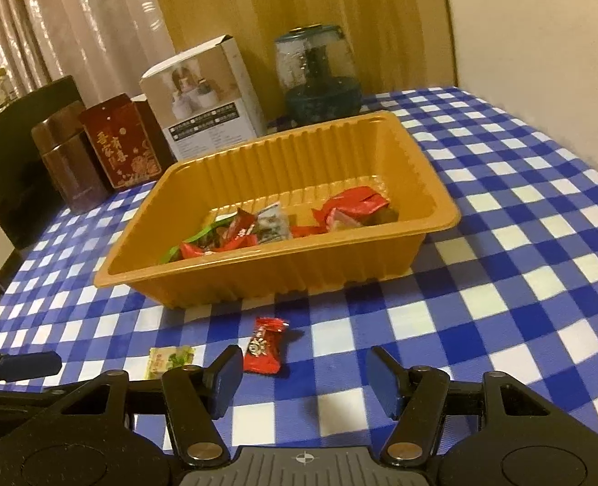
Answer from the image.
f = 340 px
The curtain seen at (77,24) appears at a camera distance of 1.022 metres.
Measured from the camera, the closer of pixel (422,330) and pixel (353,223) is pixel (422,330).
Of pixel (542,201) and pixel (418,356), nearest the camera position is pixel (418,356).
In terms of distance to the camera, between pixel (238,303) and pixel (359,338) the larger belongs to pixel (238,303).
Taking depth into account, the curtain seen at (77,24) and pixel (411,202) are 1.603 metres apart.
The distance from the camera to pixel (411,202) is 0.257 metres.
